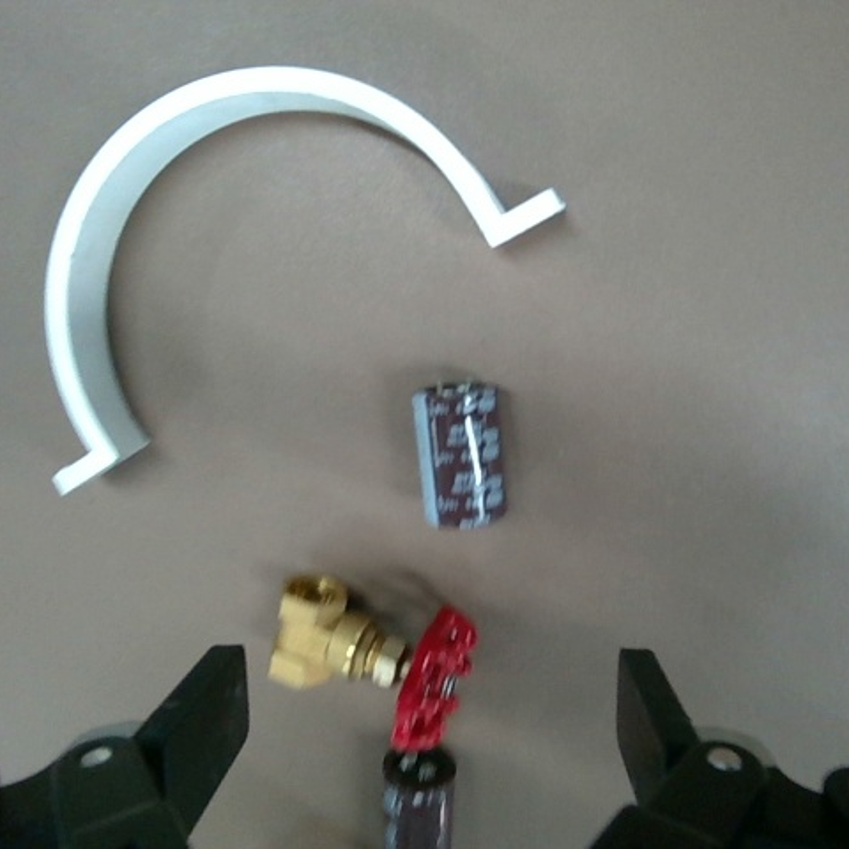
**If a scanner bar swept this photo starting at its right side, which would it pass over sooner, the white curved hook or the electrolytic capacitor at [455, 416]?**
the electrolytic capacitor

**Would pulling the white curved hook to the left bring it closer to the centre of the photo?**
no

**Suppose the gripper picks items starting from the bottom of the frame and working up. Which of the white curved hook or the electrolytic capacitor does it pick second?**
the white curved hook

